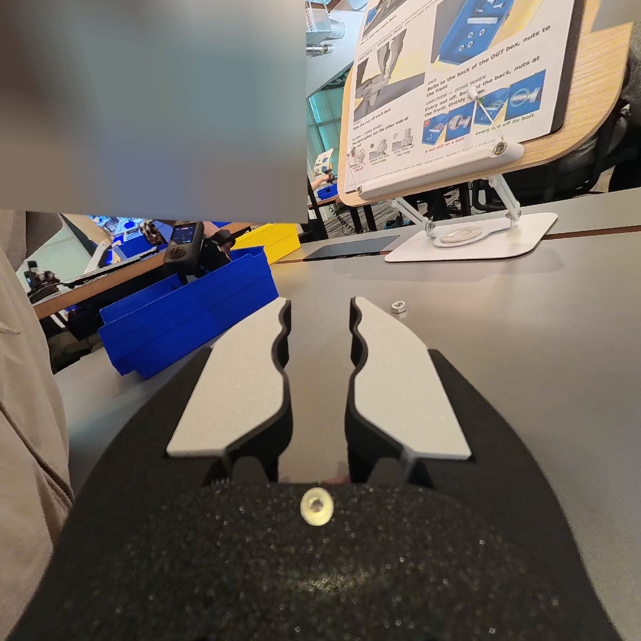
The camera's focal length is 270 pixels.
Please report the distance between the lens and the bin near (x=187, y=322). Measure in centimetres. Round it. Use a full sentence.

In camera coordinates, the bin near (x=187, y=322) has a depth of 43 centimetres.

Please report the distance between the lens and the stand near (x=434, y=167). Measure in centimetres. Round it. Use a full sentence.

In camera coordinates, the stand near (x=434, y=167) has a depth of 32 centimetres.

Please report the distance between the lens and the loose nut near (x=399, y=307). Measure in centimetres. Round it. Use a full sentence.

In camera coordinates, the loose nut near (x=399, y=307) has a depth of 33 centimetres.

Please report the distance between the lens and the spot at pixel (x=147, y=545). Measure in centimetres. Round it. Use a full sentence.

In camera coordinates, the spot at pixel (x=147, y=545) has a depth of 4 centimetres.

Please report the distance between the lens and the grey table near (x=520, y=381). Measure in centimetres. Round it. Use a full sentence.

In camera coordinates, the grey table near (x=520, y=381) has a depth of 19 centimetres.

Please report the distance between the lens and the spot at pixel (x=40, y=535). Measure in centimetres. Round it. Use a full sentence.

In camera coordinates, the spot at pixel (x=40, y=535) has a depth of 19 centimetres.

